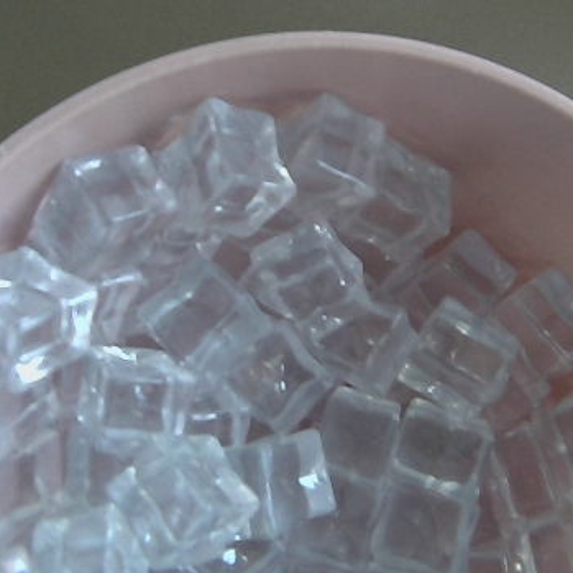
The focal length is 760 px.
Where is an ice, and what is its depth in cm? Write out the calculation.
Position in the image: (109, 202)
Edge pixels: (64, 268), (144, 147)
Span in pixels = sqrt((144 - 64)**2 + (268 - 147)**2) = 145 px
Physical span ~ 3.3 cm
Depth = focal length * physical span / span in pixels = 760 * 3.3 / 145 = 17.3 cm
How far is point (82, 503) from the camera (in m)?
0.180
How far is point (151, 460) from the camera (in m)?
0.181
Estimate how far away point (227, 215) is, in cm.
17.7
